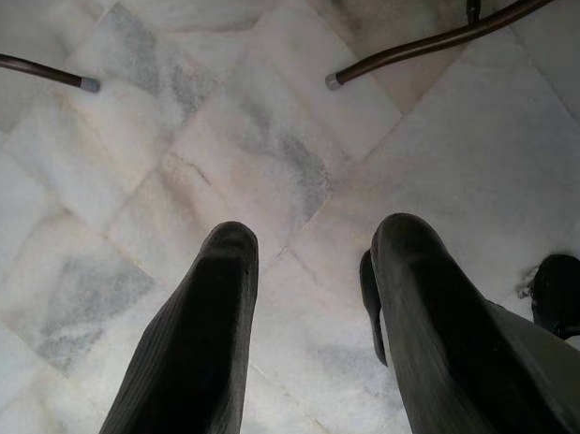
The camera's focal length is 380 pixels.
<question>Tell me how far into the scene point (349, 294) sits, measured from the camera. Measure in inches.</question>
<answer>Around 25.0 in.</answer>
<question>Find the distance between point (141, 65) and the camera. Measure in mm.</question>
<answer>Its depth is about 691 mm.</answer>
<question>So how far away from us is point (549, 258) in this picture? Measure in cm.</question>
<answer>Around 59.6 cm.</answer>
